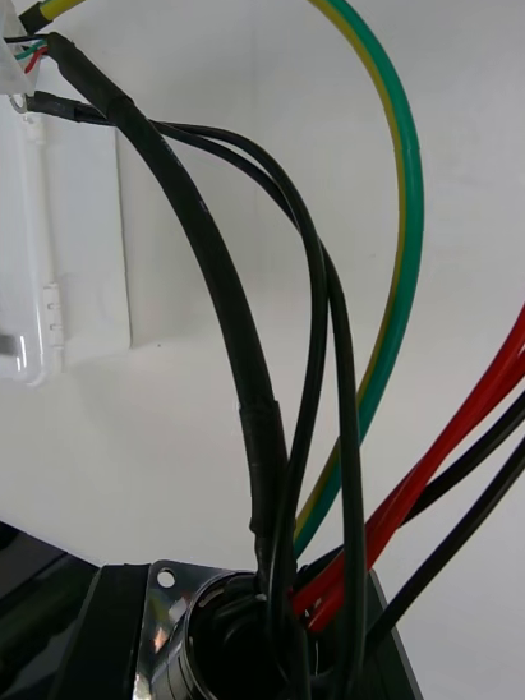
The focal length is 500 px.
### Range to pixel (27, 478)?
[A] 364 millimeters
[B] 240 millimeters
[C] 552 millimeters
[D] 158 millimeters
[C] 552 millimeters

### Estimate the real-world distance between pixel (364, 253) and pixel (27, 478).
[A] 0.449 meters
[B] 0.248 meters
[A] 0.449 meters

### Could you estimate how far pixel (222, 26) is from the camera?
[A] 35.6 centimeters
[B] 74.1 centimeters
[A] 35.6 centimeters

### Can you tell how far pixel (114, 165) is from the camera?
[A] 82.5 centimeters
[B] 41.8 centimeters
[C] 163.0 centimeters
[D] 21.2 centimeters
[B] 41.8 centimeters

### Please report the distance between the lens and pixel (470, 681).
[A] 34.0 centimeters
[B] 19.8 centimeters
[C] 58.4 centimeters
[A] 34.0 centimeters

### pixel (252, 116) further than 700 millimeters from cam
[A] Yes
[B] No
[B] No

